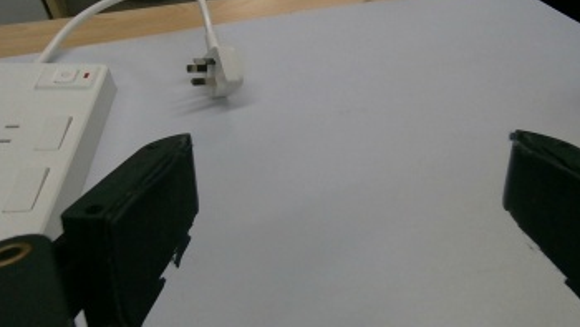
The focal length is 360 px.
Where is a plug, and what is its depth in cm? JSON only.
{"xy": [219, 65], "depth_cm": 28.9}
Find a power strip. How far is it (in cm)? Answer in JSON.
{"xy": [33, 107], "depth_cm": 24.7}
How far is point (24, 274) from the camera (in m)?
0.053
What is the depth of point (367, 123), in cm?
31.5
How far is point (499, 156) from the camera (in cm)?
30.6
